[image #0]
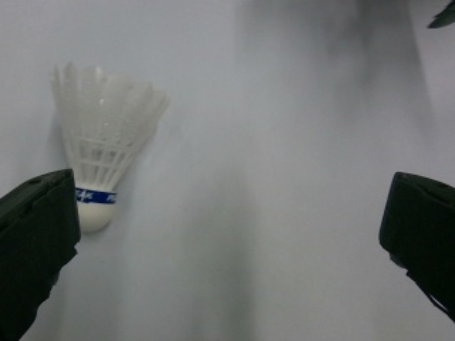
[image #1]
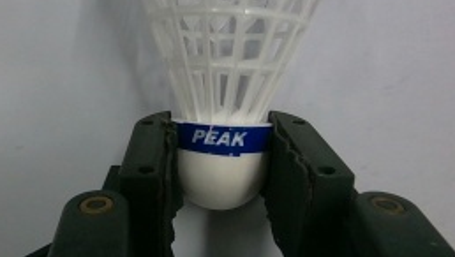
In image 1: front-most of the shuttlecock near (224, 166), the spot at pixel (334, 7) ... The shuttlecock near (224, 166).
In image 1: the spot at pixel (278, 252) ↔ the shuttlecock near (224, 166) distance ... 43 mm.
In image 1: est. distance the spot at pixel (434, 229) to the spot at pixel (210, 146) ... 41 mm.
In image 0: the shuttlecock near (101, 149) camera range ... 145 mm.
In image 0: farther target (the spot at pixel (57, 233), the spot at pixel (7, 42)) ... The spot at pixel (7, 42).
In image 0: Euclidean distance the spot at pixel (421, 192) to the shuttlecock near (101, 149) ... 127 mm.
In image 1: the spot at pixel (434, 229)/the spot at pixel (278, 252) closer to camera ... The spot at pixel (434, 229).
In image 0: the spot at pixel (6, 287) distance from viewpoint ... 58 mm.
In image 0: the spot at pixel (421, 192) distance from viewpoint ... 79 mm.
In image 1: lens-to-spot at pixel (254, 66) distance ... 76 mm.
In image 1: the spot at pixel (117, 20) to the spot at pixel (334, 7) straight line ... 67 mm.
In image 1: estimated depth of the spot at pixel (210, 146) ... 79 mm.
